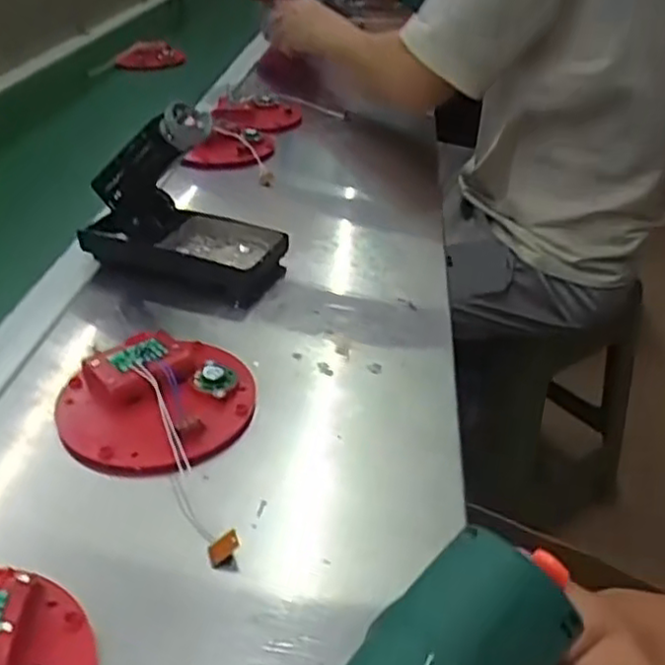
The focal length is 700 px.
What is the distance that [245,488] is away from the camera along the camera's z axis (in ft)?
1.31

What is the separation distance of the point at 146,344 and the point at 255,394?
8.1 centimetres

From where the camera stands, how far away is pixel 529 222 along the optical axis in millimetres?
968

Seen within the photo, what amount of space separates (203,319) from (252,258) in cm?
6.9

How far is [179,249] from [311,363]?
17.9 centimetres

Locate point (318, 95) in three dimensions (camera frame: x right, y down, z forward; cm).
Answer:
(-2.7, -45.0, 133.3)

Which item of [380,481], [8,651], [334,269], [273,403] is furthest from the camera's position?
[334,269]

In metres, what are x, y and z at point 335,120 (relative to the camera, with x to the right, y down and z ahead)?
(0.005, -0.292, 0.971)

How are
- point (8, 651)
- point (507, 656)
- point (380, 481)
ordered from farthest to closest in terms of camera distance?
point (380, 481) → point (8, 651) → point (507, 656)

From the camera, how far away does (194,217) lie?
2.100 ft

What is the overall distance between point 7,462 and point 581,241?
2.532 ft

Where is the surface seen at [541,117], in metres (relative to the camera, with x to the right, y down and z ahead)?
(0.255, -0.262, 0.859)

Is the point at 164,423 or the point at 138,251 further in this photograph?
the point at 138,251

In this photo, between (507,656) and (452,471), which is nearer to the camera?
(507,656)

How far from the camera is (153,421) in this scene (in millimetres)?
421

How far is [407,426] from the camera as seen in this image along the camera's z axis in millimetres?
452

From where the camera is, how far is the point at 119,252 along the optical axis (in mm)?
612

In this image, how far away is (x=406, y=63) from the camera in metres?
0.93

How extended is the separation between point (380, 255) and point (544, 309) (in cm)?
23.9

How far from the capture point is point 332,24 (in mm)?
1174

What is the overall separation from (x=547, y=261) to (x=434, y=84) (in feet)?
0.92

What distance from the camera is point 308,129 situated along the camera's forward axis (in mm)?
1056
